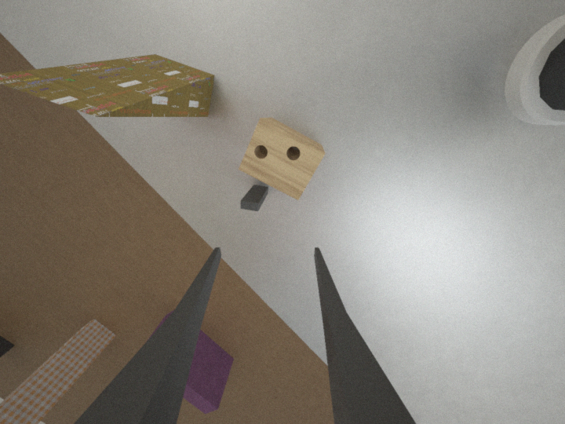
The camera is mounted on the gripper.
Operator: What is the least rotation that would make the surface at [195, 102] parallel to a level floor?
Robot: 90 deg
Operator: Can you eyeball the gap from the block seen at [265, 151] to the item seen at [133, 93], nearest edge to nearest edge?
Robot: 3 in
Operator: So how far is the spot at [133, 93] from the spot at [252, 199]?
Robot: 5 in
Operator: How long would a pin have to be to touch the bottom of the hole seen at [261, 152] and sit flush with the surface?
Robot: 1 in
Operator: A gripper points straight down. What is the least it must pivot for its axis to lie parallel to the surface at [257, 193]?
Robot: 0 deg
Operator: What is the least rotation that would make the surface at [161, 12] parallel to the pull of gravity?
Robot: 90 deg
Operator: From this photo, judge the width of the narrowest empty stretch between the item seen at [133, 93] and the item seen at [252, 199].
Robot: 4 in
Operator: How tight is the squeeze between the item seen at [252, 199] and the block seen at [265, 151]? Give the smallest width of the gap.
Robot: 1 in
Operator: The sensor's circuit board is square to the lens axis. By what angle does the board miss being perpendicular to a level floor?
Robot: 66 deg
